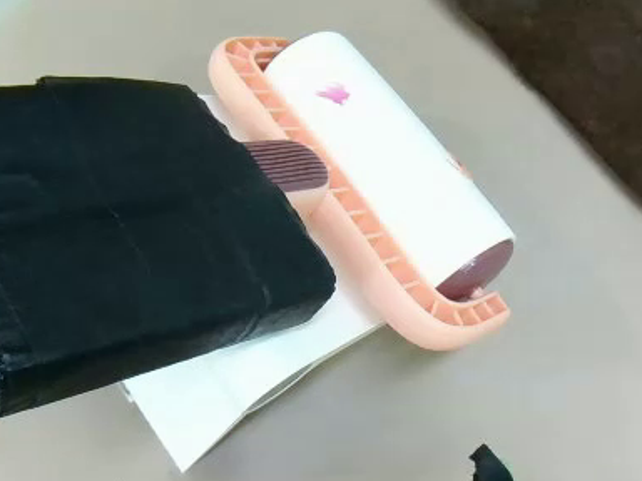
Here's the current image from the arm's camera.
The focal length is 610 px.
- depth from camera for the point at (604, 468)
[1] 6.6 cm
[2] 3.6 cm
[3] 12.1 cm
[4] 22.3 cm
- [4]
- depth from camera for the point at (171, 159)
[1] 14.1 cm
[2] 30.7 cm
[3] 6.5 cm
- [1]
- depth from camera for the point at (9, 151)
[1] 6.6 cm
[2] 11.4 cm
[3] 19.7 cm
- [2]
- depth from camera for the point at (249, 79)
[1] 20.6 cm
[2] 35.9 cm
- [1]
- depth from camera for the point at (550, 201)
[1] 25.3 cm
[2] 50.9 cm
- [1]
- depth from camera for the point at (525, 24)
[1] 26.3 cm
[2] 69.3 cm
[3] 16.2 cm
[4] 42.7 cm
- [1]
